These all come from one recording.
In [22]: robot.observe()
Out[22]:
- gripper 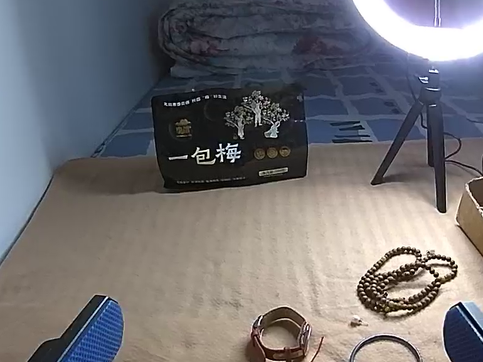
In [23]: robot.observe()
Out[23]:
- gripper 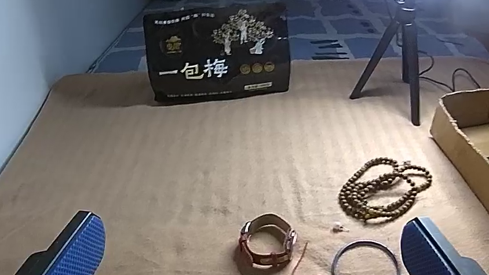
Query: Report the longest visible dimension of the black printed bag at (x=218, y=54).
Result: ~231 mm.
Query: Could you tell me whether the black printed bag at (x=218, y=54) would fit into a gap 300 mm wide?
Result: Yes.
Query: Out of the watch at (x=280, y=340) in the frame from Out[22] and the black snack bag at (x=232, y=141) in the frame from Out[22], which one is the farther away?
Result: The black snack bag.
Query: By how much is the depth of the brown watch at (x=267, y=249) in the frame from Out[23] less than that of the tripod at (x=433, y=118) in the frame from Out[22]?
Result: 165 mm.
